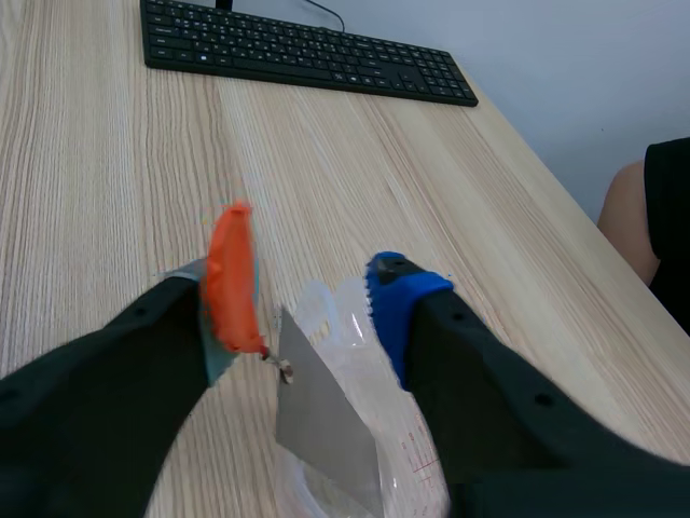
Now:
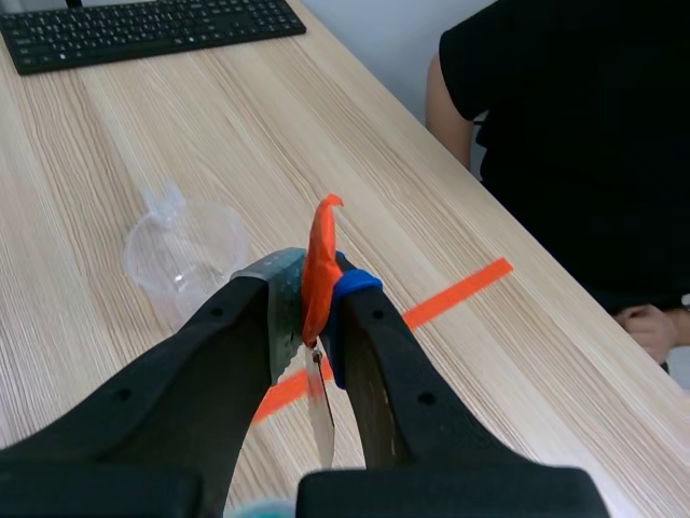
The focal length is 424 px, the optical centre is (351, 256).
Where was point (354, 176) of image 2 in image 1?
[550, 310]
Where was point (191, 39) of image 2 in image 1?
[353, 78]
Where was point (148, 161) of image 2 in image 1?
[283, 217]
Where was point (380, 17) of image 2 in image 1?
[551, 113]
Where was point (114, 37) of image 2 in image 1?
[267, 53]
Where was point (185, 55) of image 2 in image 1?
[343, 96]
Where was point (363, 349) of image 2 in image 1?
on the gripper
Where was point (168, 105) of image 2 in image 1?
[317, 148]
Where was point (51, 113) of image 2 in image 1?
[170, 120]
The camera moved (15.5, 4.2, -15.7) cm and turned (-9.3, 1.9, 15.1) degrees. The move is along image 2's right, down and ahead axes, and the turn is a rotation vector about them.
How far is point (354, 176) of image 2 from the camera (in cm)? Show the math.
In image 1: (550, 310)
Lens distortion: small
Corrected for the turn = (550, 310) rotated by (9.3, -1.9, -15.1) degrees = (532, 190)
Disparity in x = 532 - 354 = 178 px
Pixels from centre = 532 - 351 = 181 px
Depth = (focal length · move right - pixels from centre · move ahead) / disparity = (424 · 15.5 - 181 · (-15.7)) / 178 = (6572 - (-2841.7)) / 178 = 9413.7 / 178 = 52.9 cm
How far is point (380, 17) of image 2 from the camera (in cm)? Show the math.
In image 1: (551, 113)
Lens distortion: small
Corrected for the turn = (551, 113) rotated by (9.3, -1.9, -15.1) degrees = (494, -16)
Disparity in x = 494 - 380 = 114 px
Pixels from centre = 494 - 351 = 143 px
Depth = (focal length · move right - pixels from centre · move ahead) / disparity = (424 · 15.5 - 143 · (-15.7)) / 114 = (6572 - (-2245.1)) / 114 = 8817.1 / 114 = 77.3 cm
